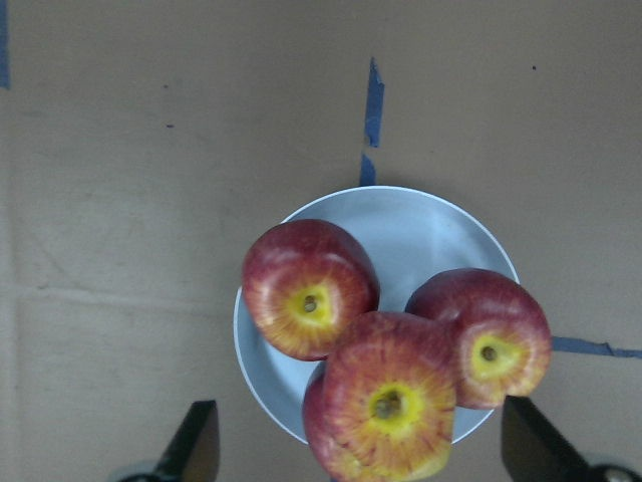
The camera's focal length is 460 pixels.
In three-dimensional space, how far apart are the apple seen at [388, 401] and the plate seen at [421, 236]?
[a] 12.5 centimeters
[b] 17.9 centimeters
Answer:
[a] 12.5 centimeters
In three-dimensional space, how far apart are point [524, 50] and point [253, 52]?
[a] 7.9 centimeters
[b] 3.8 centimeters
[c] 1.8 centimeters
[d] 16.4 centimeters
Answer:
[d] 16.4 centimeters
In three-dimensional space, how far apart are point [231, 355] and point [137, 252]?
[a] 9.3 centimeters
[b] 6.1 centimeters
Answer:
[a] 9.3 centimeters
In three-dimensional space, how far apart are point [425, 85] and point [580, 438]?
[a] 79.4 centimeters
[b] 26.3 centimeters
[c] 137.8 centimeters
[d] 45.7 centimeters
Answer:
[b] 26.3 centimeters
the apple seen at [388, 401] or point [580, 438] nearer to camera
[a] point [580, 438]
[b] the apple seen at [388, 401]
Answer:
[b] the apple seen at [388, 401]
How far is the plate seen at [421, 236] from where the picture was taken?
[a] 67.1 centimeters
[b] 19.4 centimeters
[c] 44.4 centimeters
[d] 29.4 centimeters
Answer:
[d] 29.4 centimeters
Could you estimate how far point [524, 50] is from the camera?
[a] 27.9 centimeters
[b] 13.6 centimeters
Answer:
[a] 27.9 centimeters
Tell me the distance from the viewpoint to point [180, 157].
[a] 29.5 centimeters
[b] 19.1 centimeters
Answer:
[a] 29.5 centimeters
